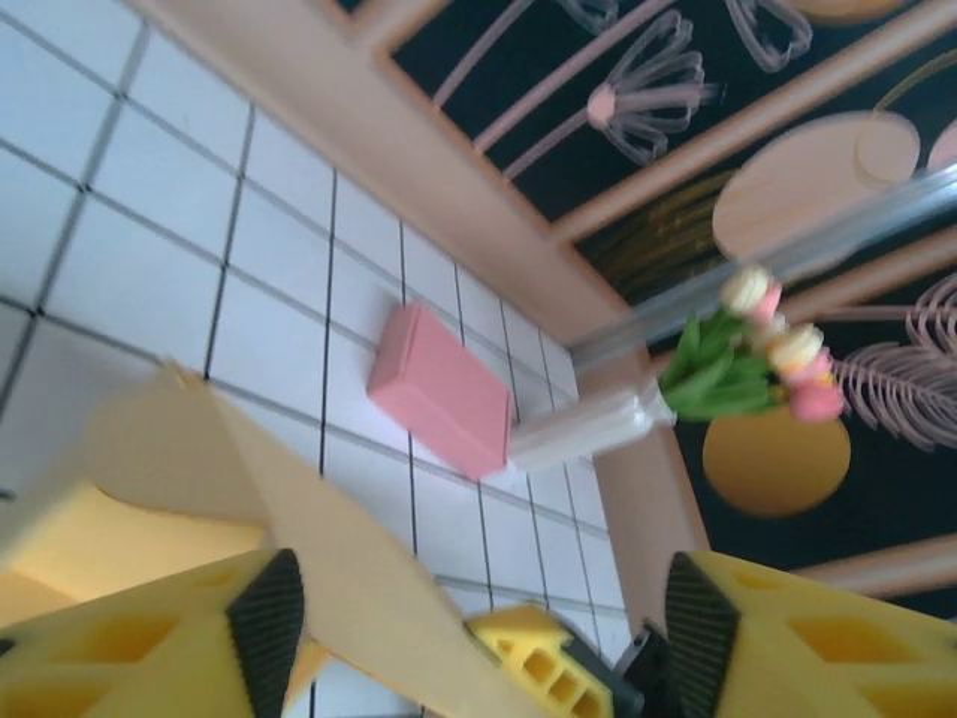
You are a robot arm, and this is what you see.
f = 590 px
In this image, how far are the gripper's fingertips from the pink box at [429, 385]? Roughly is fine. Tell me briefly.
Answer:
The pink box lies roughly 43 cm from the fingertips.
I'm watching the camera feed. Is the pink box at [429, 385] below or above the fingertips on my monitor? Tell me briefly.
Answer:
The pink box at [429, 385] appears above the fingertips in the picture.
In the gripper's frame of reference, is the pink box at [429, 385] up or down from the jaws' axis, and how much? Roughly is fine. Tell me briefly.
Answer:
Move the gripper 18 cm down.
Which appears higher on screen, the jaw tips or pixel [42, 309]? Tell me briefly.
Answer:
Pixel [42, 309] is higher in the picture.
